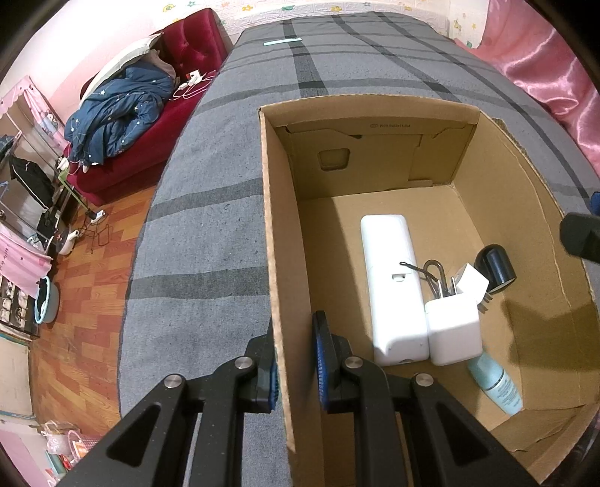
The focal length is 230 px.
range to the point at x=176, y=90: 995 millimeters.
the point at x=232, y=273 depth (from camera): 218 millimeters.
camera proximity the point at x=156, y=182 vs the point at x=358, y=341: The point at x=358, y=341.
